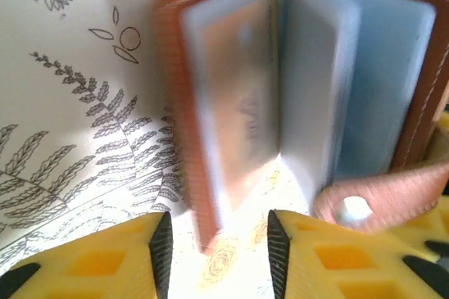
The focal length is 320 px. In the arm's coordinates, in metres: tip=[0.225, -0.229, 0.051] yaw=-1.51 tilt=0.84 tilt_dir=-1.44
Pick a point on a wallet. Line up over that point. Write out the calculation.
Wallet: pixel (263, 95)
Spot straight below the gripper: (141, 175)
Offset right in the image ≈ 0.047 m
Offset up in the image ≈ 0.022 m
Image right, in the arm's axes = (cos(yaw), sin(yaw)) = (cos(-1.51), sin(-1.51)) = (0.061, -0.998)
Image up, in the arm's axes = (-sin(yaw), cos(yaw)) = (0.998, 0.061)
Move = offset right × image right + offset up × image up = 0.047 × (0.061, -0.998) + 0.022 × (0.998, 0.061) = (0.025, -0.046) m
New position = tip + move = (0.225, -0.229) + (0.025, -0.046) = (0.250, -0.275) m
Length of the move = √(0.025² + (-0.046)²) = 0.052 m
Lined up before moving (within 0.02 m)? 0.052 ≥ 0.02, so no
